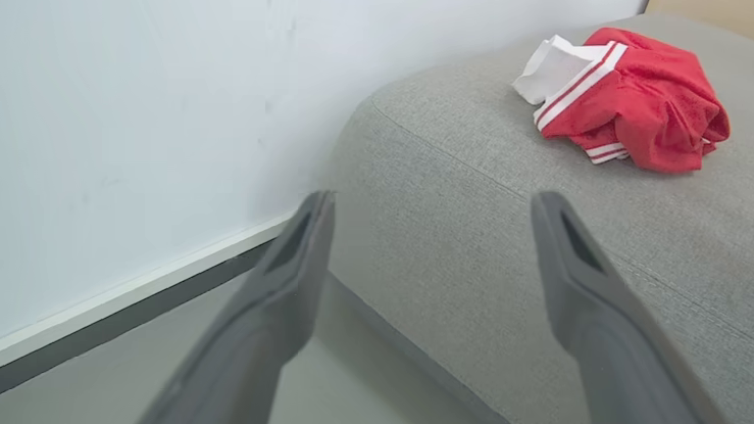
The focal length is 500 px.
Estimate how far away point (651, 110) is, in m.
0.417
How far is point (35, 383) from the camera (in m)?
0.503
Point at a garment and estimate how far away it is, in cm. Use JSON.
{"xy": [620, 88], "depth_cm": 42.4}
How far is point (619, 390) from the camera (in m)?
0.079
